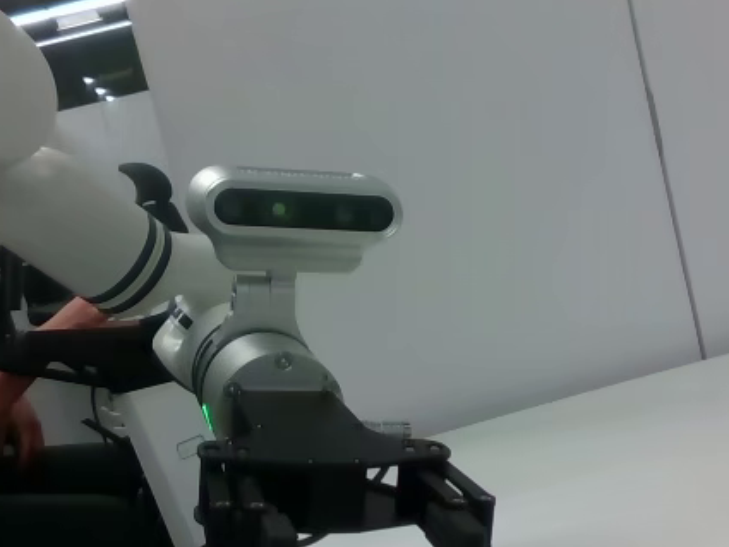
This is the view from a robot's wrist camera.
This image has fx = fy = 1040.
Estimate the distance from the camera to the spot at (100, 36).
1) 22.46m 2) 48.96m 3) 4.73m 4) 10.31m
3) 4.73m
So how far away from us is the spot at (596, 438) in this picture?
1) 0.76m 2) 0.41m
1) 0.76m
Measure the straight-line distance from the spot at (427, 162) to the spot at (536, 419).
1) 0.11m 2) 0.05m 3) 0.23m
3) 0.23m
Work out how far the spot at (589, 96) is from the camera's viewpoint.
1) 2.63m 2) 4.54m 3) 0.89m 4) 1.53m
3) 0.89m
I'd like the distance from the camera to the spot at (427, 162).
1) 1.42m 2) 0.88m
2) 0.88m
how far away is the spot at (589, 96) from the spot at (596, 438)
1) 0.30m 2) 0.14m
1) 0.30m
